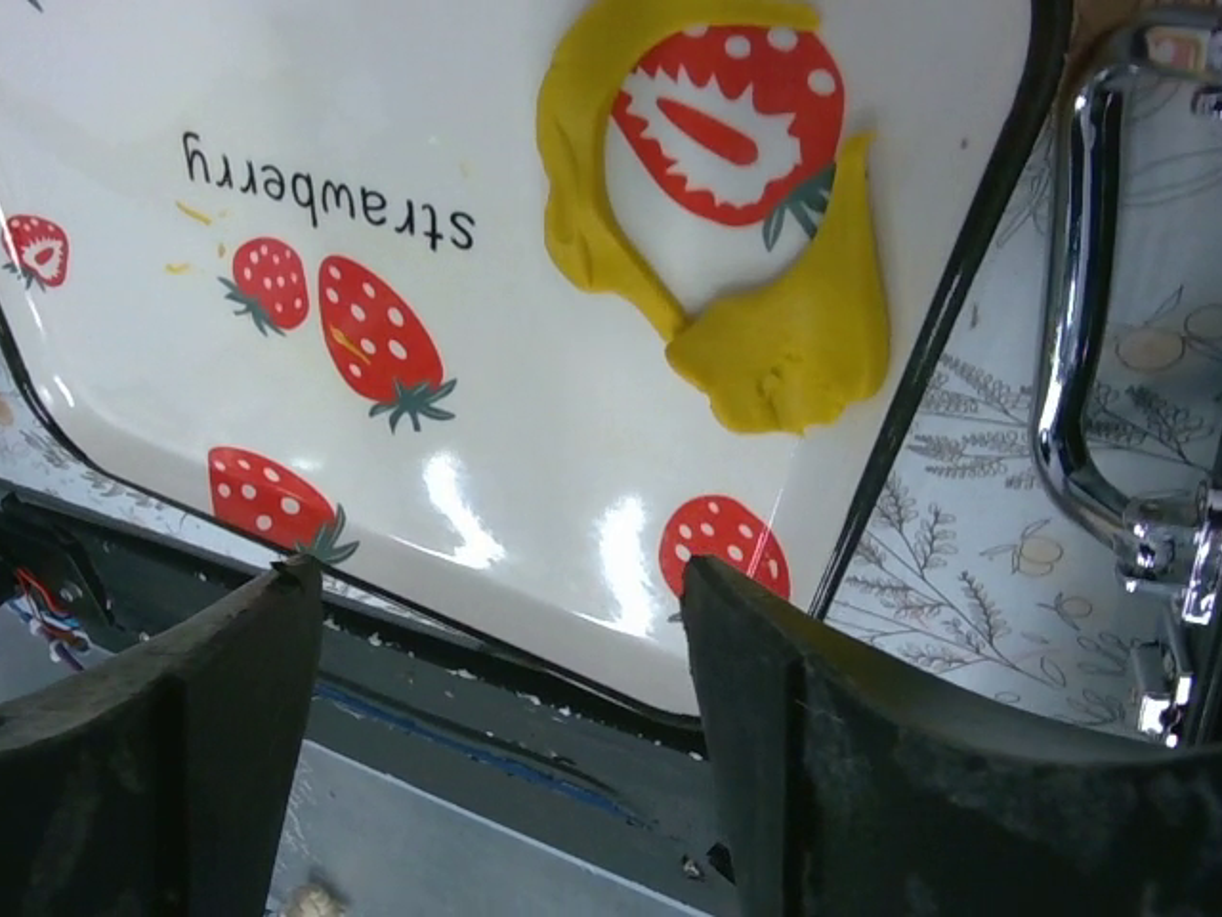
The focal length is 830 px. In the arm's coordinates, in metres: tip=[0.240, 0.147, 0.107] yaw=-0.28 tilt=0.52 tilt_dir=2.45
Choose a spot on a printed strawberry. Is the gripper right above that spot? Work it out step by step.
Printed strawberry: at (382, 348)
Spot straight below the gripper: (678, 330)
Offset right in the picture ≈ -0.100 m
Offset up in the picture ≈ -0.034 m
Picture right, in the arm's axes = (cos(yaw), sin(yaw)) = (cos(-0.28), sin(-0.28)) = (0.961, -0.276)
Picture up, in the arm's axes = (-sin(yaw), cos(yaw)) = (0.276, 0.961)
Move = offset right × picture right + offset up × picture up = -0.100 × (0.961, -0.276) + (-0.034) × (0.276, 0.961) = (-0.105, -0.005) m
Goal = tip + move = (0.240, 0.147) + (-0.105, -0.005) = (0.135, 0.142) m
Distance to move = √((-0.105)² + (-0.005)²) = 0.105 m
Lined up (within 0.02 m)? 0.105 ≥ 0.02, so no
